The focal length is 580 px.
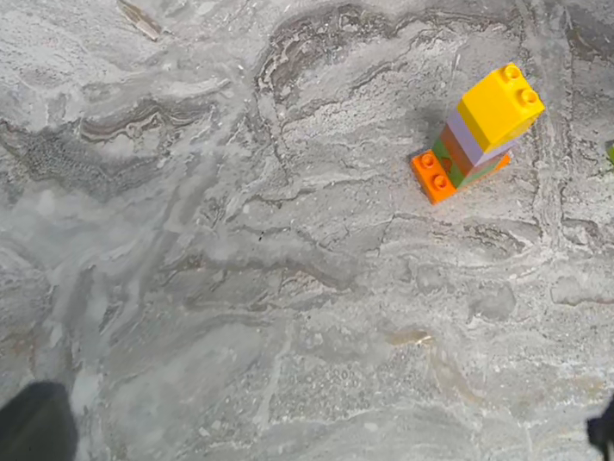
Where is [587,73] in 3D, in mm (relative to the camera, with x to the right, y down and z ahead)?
(218, -113, 421)

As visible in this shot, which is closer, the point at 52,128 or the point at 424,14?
the point at 52,128

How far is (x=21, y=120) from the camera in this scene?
1.278ft

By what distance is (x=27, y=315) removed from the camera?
360mm

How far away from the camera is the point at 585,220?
1.280 ft

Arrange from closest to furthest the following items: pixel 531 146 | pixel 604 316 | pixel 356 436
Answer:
pixel 356 436 < pixel 604 316 < pixel 531 146

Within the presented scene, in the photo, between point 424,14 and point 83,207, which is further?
point 424,14

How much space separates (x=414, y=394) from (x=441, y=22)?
9.85 inches

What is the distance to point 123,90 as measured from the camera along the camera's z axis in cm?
40.0

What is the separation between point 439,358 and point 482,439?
45 millimetres

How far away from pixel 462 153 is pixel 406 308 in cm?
9.5

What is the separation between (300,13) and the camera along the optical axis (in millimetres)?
423

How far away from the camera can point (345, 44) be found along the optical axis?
16.43 inches

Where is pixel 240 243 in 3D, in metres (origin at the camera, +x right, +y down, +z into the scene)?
(-0.041, 0.004, 0.376)

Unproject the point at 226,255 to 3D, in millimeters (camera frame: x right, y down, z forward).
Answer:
(-49, 11, 374)

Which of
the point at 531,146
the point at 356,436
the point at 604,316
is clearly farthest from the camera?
the point at 531,146

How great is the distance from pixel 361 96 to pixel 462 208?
10.2 cm

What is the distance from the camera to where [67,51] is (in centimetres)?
40.5

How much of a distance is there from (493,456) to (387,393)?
0.065 m

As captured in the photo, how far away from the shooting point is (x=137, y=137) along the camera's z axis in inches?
15.39

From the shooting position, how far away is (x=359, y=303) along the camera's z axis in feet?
1.215

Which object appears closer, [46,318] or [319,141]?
[46,318]

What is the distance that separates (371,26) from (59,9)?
0.758ft
